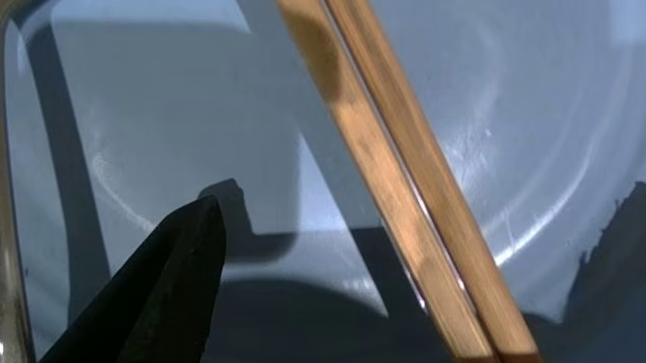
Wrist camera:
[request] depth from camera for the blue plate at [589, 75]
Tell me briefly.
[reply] 141 mm or so.
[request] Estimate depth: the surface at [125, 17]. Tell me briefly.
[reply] Looks like 145 mm.
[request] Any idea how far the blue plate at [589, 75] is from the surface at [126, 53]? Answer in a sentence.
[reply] My estimate is 96 mm.
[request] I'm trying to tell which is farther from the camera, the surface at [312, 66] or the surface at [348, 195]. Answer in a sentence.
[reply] The surface at [348, 195] is the more distant one.
